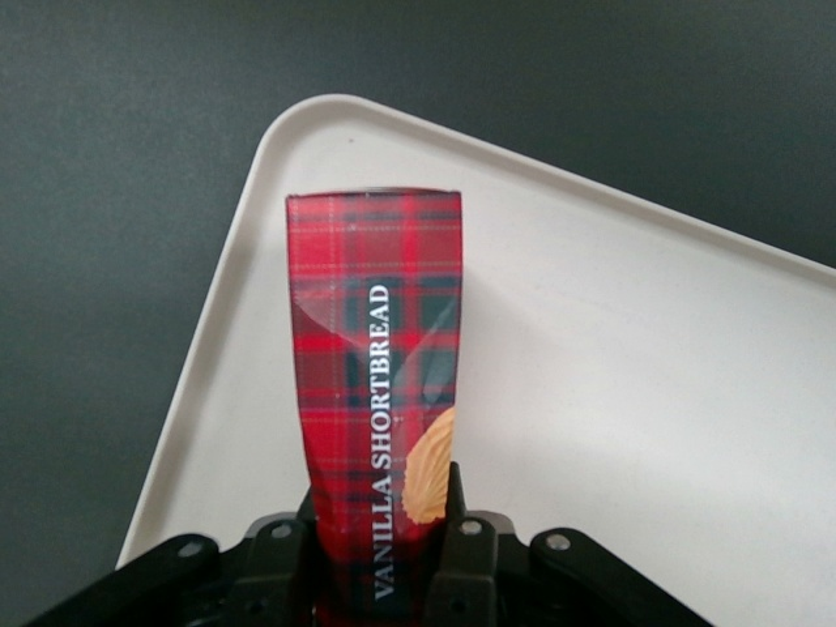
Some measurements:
Input: how should the end effector move to reach the cream tray at <627, 392>, relative to itself
Output: 10.6 centimeters to the right; 0.8 centimeters up; 6.8 centimeters forward
Input: How far from the tips of my gripper is the red cookie box at <379, 353>?
Output: 7.2 centimeters
